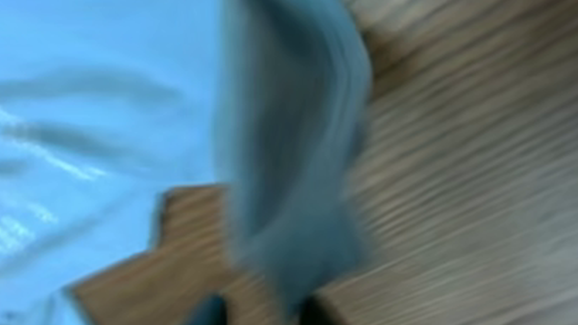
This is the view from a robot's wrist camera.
Query: For the log: distance between the surface at (97, 131) and the surface at (296, 88)?
a: 7cm
b: 3cm
c: 13cm
Result: c
Query: camera to the surface at (128, 239) longer than camera to the surface at (473, 259)?
a: No
b: Yes
Result: b
Query: Give the depth of the surface at (296, 88) relative to the camera.
a: 5cm
b: 45cm
c: 22cm
d: 11cm
Result: c
Query: does the surface at (14, 73) exceed 20cm in distance from the camera
a: Yes
b: No
Result: a
